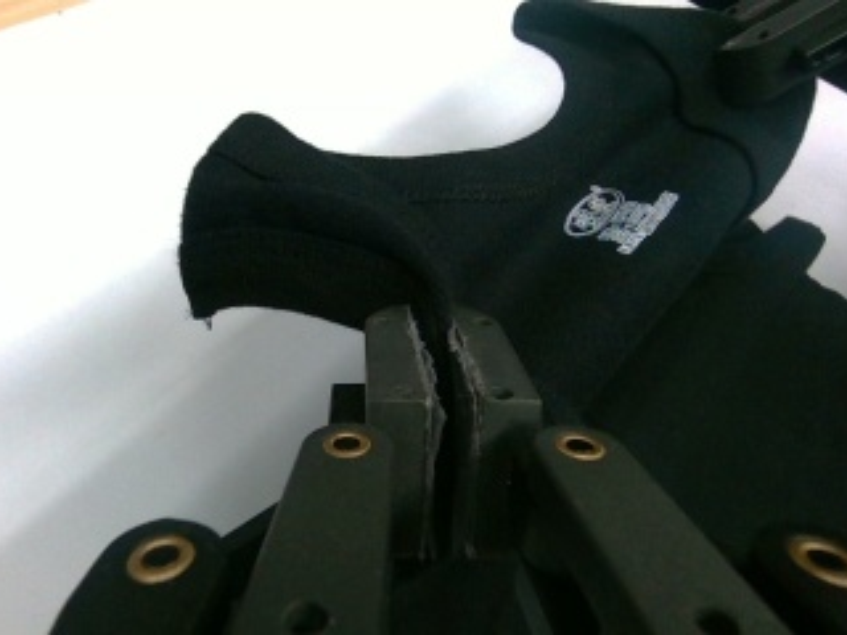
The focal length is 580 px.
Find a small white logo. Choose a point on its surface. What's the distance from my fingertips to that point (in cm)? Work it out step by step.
Where the fingertips would meet: pixel (424, 355), depth ≈ 11.4 cm
Small white logo: pixel (612, 218), depth ≈ 15.1 cm
Forward = object depth − fingertip depth = 15.1 − 11.4 = 3.7 cm
Right of the fingertips ≈ 5.3 cm
Down from the fingertips ≈ -3.4 cm
Distance = √(forward² + right² + down²) = √(3.7² + 5.3² + (-3.4)²) = 7.3 cm
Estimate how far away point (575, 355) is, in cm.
11.8
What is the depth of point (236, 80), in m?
0.295
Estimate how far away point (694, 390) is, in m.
0.237
